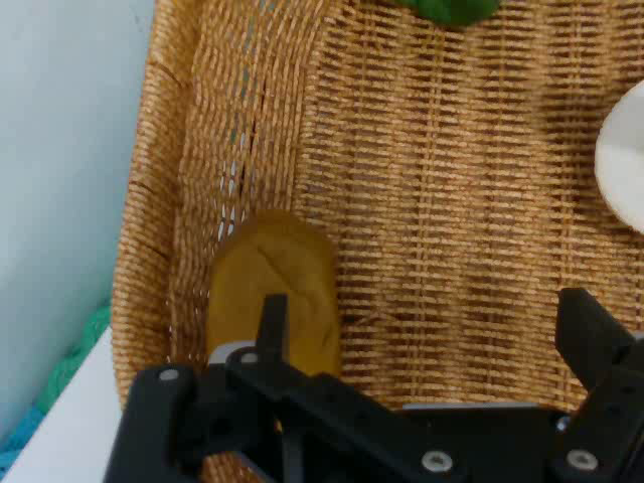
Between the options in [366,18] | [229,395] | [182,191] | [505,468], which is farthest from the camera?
[366,18]

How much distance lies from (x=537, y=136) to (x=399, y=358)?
11.2 centimetres

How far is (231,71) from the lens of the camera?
26.3 cm

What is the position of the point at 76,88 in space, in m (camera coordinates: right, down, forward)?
(-0.160, -0.099, 0.399)

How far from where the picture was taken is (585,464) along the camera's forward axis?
9.2cm

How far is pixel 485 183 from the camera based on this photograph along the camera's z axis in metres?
0.263

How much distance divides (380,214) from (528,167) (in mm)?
66

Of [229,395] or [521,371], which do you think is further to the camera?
[521,371]

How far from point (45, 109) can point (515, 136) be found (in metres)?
0.287

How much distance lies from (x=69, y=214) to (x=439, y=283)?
31.9 cm

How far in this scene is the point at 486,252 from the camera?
0.258 meters

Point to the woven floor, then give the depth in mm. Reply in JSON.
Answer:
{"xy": [453, 200], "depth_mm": 264}

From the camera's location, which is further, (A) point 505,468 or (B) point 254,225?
(B) point 254,225

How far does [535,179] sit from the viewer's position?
0.853ft

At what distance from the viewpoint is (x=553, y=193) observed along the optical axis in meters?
0.258

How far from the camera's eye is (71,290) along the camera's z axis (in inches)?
20.58

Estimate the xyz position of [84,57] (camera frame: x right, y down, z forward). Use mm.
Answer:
(-151, -116, 389)

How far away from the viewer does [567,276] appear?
25.0 cm
